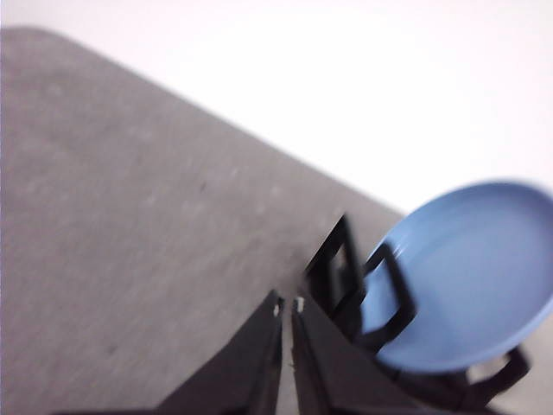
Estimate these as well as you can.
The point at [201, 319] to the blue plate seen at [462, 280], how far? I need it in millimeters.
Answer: 234 mm
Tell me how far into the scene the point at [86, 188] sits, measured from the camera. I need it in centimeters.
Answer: 36.0 cm
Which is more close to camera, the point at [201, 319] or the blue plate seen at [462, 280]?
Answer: the point at [201, 319]
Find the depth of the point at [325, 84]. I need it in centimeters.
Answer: 69.1 cm
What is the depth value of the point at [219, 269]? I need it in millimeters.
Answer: 357 mm
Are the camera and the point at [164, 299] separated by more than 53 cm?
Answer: no
